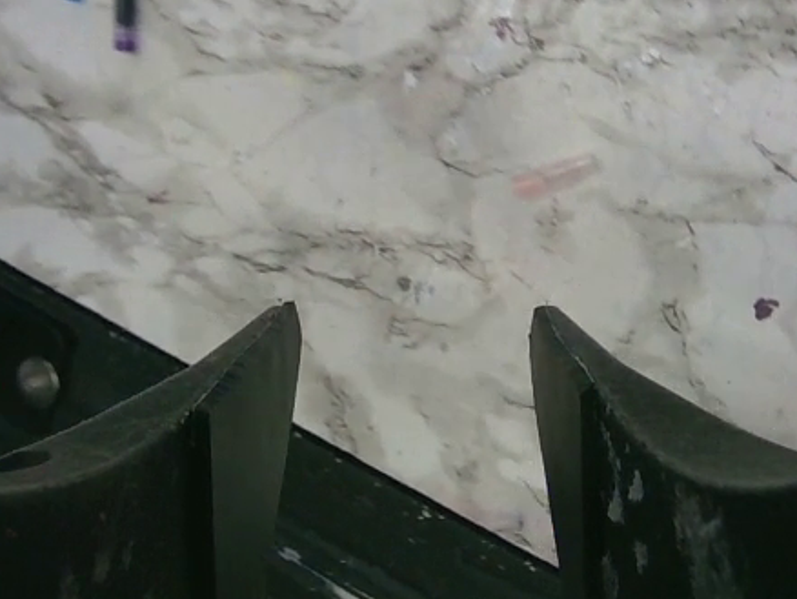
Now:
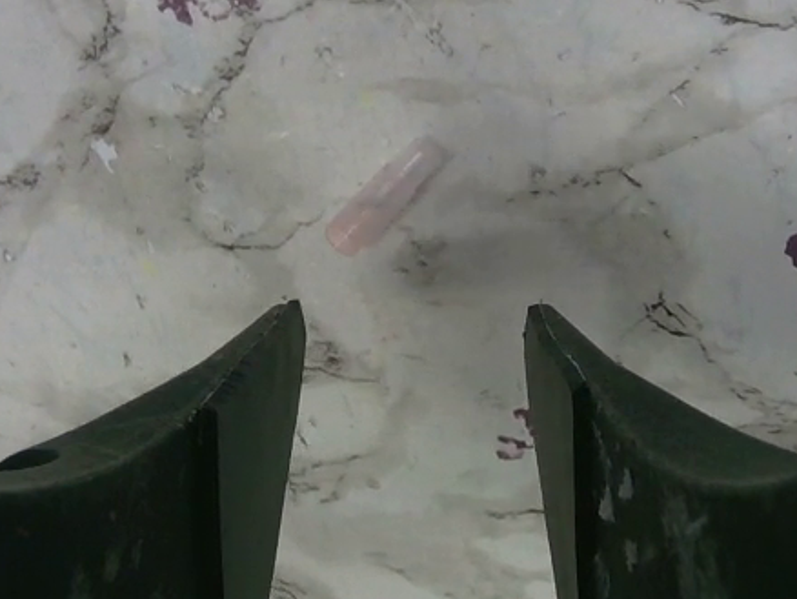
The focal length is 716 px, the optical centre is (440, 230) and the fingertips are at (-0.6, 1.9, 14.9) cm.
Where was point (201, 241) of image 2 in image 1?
[433, 153]
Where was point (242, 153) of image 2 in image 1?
[488, 117]
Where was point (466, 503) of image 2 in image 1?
[494, 385]
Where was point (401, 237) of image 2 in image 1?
[549, 203]
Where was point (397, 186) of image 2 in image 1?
[564, 173]
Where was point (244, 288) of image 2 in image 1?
[442, 192]
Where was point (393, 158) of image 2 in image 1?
[569, 157]
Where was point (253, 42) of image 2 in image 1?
[529, 64]
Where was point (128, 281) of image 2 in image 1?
[373, 156]
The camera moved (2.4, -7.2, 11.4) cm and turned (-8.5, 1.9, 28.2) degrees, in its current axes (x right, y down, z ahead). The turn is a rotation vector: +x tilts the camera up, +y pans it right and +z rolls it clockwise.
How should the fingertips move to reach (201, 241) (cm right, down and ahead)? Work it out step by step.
In image 1: (433, 153)
Lens distortion: small
Without the rotation = (433, 153) rotated by (8.5, -1.9, -28.2) degrees = (347, 66)
Shift in y = 66 - 241 = -175 px
Pixels from centre = 66 - 230 = -164 px
Depth = (focal length · move down - pixels from centre · move ahead) / shift = (716 · (-7.2) - (-164) · 11.4) / (-175) = (-5155.2 - (-1869.6)) / (-175) = -3285.6 / (-175) = 18.8 cm
Right of the camera = (x - centre x) · depth / focal length = (201 - 440) · 18.8 / 716 = -6.3 cm
Down from the camera = (y - centre y) · depth / focal length = (241 - 230) · 18.8 / 716 = 0.3 cm
From the fingertips = (right, down, depth) - fingertips = (-6.3, 0.3, 18.8) - (-0.6, 1.9, 14.9) = (-5.7, -1.6, 3.9) cm
Would closing now pinch that exact spot? no
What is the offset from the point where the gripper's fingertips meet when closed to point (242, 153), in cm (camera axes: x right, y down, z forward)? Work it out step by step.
In image 1: (488, 117)
Lens distortion: small
Without the rotation = (488, 117) rotated by (8.5, -1.9, -28.2) degrees = (379, 5)
Shift in y = 5 - 153 = -148 px
Pixels from centre = 5 - 230 = -225 px
Depth = (focal length · move down - pixels from centre · move ahead) / shift = (716 · (-7.2) - (-225) · 11.4) / (-148) = (-5155.2 - (-2565)) / (-148) = -2590.2 / (-148) = 17.5 cm
Right of the camera = (x - centre x) · depth / focal length = (242 - 440) · 17.5 / 716 = -4.8 cm
Down from the camera = (y - centre y) · depth / focal length = (153 - 230) · 17.5 / 716 = -1.9 cm
From the fingertips = (right, down, depth) - fingertips = (-4.8, -1.9, 17.5) - (-0.6, 1.9, 14.9) = (-4.2, -3.8, 2.6) cm
Would closing now pinch that exact spot? no
